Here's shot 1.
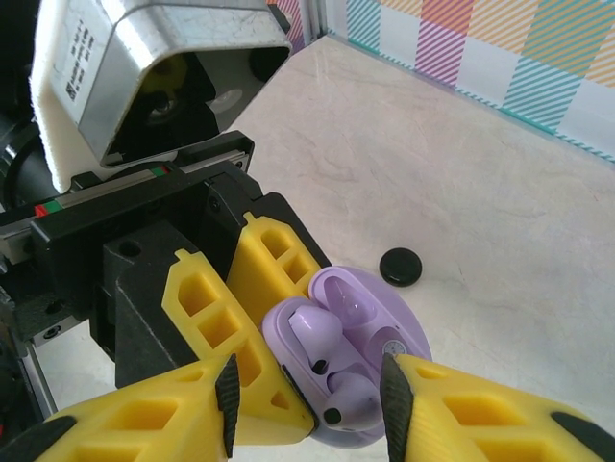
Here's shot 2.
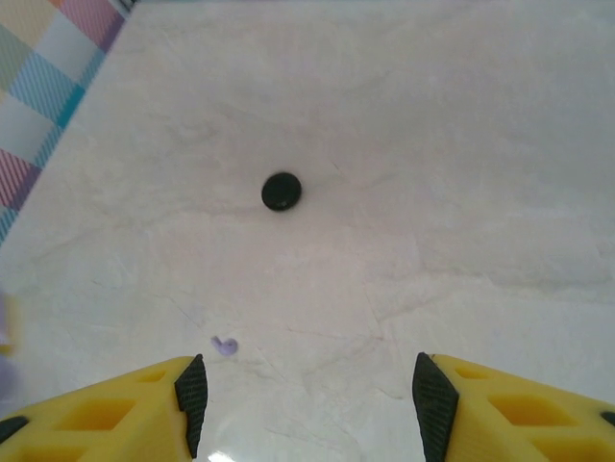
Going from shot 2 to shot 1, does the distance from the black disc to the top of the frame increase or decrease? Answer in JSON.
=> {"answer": "increase"}
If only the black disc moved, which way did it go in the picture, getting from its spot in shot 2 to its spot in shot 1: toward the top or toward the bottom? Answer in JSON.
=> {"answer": "toward the bottom"}
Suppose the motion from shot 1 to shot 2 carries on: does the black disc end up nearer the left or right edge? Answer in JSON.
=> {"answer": "left"}
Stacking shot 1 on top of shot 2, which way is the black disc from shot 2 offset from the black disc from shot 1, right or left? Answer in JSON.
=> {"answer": "left"}
